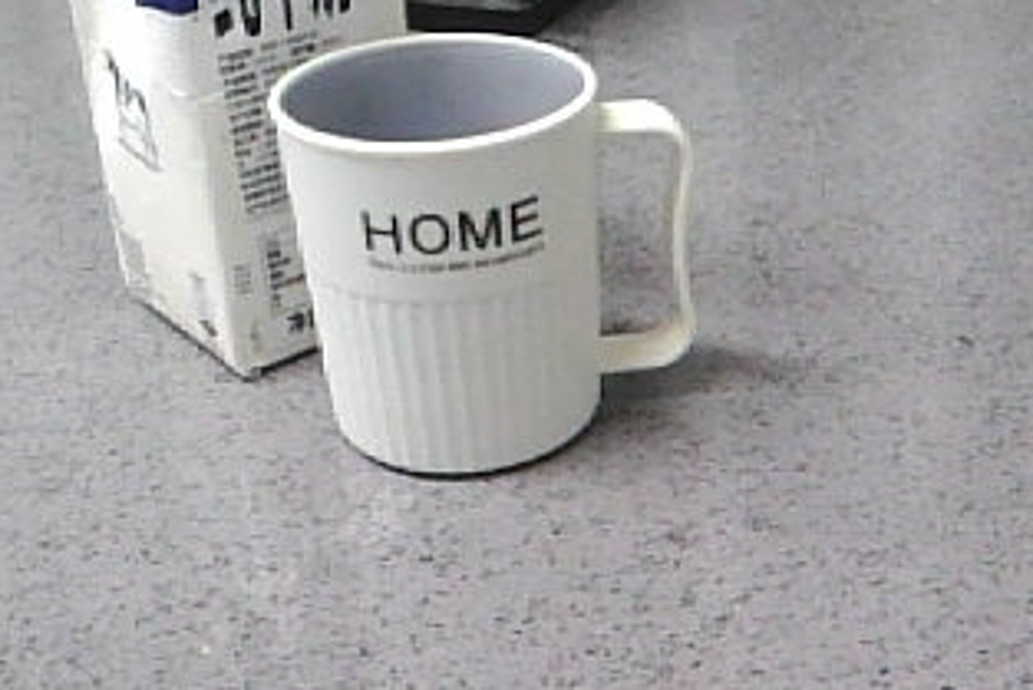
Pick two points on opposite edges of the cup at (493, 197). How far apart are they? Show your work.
True size ≈ 10.9 cm
Edges: (460, 34), (546, 451)
Size in the image = √((546 - 460)² + (451 - 34)²) = 426 px
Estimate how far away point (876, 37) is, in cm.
69.8
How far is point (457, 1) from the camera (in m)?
0.75
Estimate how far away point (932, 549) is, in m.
0.39
